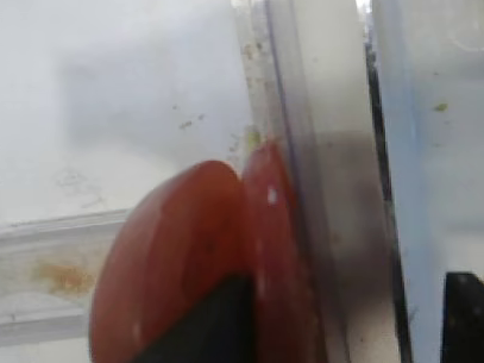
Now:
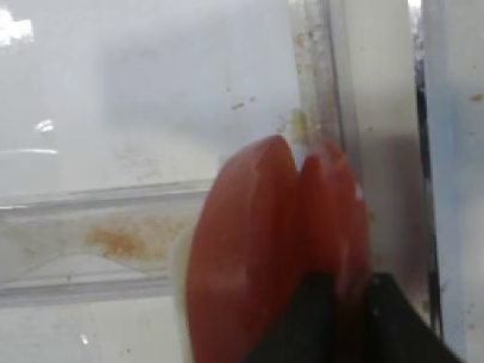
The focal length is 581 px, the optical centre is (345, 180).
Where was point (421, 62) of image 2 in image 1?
[375, 72]
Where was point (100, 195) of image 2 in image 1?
[42, 227]
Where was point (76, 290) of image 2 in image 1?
[23, 329]
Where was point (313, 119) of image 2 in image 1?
[267, 136]
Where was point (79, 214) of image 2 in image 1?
[20, 248]
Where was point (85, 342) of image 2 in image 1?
out of view
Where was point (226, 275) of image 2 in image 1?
moved
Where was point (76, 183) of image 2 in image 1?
[15, 215]
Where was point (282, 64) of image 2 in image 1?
[230, 79]
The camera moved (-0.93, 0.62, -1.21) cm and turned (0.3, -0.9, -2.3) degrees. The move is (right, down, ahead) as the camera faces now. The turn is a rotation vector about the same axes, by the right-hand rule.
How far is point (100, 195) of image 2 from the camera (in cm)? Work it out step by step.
Same point in image 1: (42, 227)
Lens distortion: small
Without the rotation = (42, 227) rotated by (-0.3, 0.9, 2.3) degrees = (52, 218)
Parallax in x = 52 − 100 = -48 px
Pixels from centre = 52 − 345 = -293 px
Depth = (focal length × move right − pixels from centre × move ahead) ÷ parallax = (581 × (-0.93) − (-293) × (-1.21)) ÷ (-48) = (-540.33 − 354.53) ÷ (-48) = -894.86 ÷ (-48) = 18.6 cm
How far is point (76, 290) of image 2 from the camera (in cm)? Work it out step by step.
Same point in image 1: (23, 329)
Lens distortion: small
Without the rotation = (23, 329) rotated by (-0.3, 0.9, 2.3) degrees = (29, 318)
Parallax in x = 29 − 76 = -47 px
Pixels from centre = 29 − 345 = -316 px
Depth = (focal length × move right − pixels from centre × move ahead) ÷ parallax = (581 × (-0.93) − (-316) × (-1.21)) ÷ (-47) = (-540.33 − 382.36) ÷ (-47) = -922.69 ÷ (-47) = 19.6 cm
